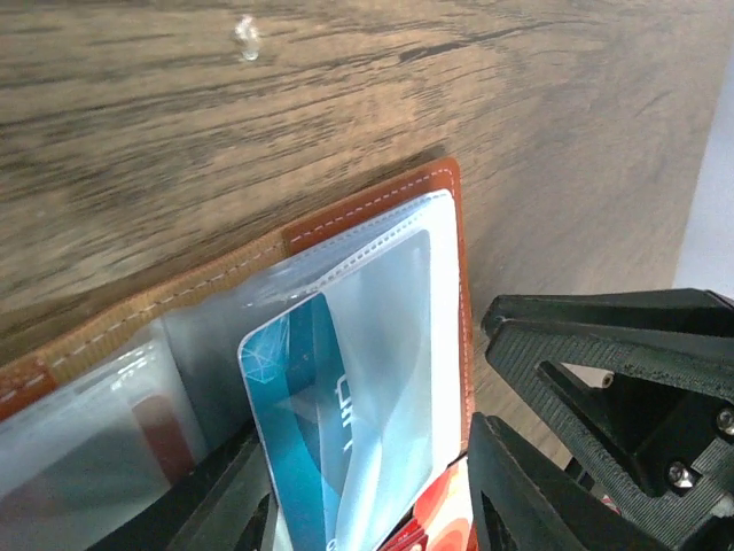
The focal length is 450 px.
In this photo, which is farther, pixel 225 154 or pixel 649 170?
pixel 649 170

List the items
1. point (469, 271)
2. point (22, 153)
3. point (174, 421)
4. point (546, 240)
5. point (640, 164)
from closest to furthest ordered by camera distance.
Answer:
point (22, 153)
point (174, 421)
point (469, 271)
point (546, 240)
point (640, 164)

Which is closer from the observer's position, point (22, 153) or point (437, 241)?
point (22, 153)

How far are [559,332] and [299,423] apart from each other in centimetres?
8.1

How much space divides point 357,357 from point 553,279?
140 mm

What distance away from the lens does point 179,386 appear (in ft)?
0.253

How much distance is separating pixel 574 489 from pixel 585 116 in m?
0.169

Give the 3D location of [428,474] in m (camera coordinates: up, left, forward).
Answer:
(-0.062, -0.018, 0.143)

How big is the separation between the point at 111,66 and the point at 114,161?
0.042 ft

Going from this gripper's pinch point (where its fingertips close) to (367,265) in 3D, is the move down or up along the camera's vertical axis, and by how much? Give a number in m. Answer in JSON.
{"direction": "up", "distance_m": 0.038}

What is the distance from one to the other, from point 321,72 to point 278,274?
4.0 centimetres

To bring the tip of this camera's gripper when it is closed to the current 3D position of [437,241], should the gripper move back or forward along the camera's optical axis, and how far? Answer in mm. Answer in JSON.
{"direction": "forward", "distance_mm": 19}

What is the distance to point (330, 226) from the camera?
3.84 inches

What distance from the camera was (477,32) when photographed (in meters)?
0.119

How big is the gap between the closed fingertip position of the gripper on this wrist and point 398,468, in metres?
0.038

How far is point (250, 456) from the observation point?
7.6cm

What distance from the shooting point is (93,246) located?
65 mm

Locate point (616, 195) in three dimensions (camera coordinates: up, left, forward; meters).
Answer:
(0.046, -0.136, 0.248)

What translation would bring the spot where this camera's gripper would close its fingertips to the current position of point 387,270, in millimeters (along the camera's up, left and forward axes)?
(37, -3, 8)

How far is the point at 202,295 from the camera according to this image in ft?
0.261

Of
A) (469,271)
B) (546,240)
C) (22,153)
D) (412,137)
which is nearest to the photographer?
(22,153)

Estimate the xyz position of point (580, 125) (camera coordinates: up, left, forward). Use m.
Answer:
(0.064, -0.087, 0.186)

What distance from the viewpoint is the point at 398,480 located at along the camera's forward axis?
130 millimetres

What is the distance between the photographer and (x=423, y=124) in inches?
4.42

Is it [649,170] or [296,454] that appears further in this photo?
[649,170]

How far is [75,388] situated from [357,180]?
0.217 ft

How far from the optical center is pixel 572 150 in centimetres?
18.6
